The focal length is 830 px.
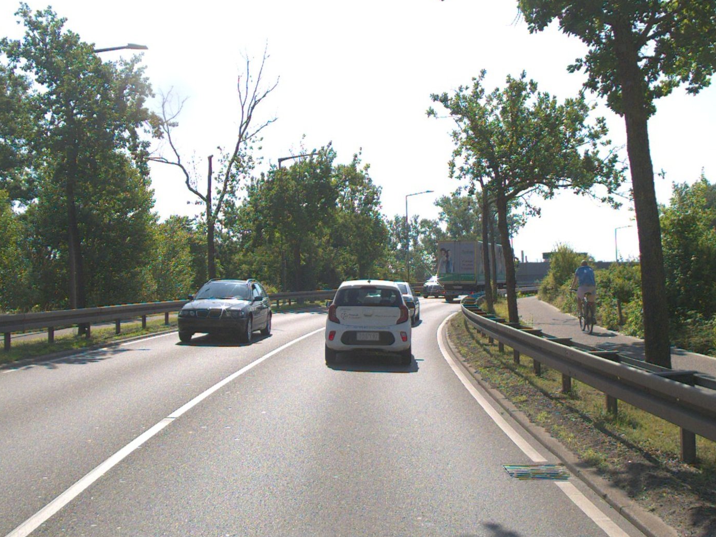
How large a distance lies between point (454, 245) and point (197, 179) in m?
23.5

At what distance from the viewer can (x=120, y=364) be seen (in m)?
14.3

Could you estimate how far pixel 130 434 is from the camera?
799 cm

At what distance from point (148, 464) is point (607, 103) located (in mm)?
7416

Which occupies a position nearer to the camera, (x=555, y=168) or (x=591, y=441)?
(x=591, y=441)

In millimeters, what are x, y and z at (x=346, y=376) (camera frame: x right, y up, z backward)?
(-183, -1612, -13153)

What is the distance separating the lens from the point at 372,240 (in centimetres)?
6517

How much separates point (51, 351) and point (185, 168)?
660 inches

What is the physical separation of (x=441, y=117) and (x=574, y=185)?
127 inches

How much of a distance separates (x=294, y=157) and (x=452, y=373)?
108 ft

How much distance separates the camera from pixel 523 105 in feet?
65.2

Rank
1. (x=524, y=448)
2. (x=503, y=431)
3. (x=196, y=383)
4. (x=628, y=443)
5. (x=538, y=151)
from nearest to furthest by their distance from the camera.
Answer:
(x=628, y=443) < (x=524, y=448) < (x=503, y=431) < (x=196, y=383) < (x=538, y=151)

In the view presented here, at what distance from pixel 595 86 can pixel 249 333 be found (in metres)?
12.0

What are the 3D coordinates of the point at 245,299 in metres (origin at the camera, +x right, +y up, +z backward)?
(-2.80, -0.74, -20.56)

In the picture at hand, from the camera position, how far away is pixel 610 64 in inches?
375

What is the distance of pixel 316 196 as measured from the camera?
145 ft

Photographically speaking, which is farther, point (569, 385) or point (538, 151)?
point (538, 151)

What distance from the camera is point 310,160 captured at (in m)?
43.5

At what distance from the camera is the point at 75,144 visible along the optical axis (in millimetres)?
21260

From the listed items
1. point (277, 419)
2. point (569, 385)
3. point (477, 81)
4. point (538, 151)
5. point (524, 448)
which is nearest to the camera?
point (524, 448)

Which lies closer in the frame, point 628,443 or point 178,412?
point 628,443

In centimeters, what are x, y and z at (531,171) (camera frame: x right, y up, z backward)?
(391, 207, -1894)

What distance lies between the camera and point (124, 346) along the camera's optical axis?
17891mm
